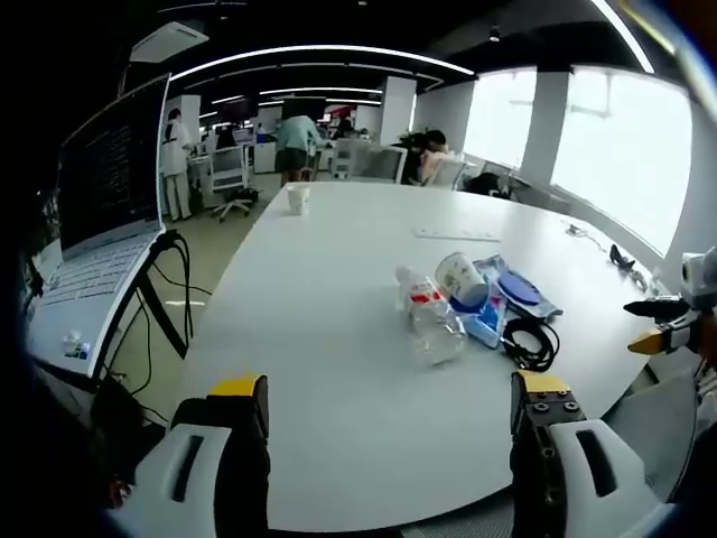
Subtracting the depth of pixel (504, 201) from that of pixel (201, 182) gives 3.7 ft.
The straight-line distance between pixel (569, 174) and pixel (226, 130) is 13.6 ft.
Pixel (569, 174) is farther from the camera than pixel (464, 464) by 5.8 ft.
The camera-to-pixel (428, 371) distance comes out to 0.9 ft.
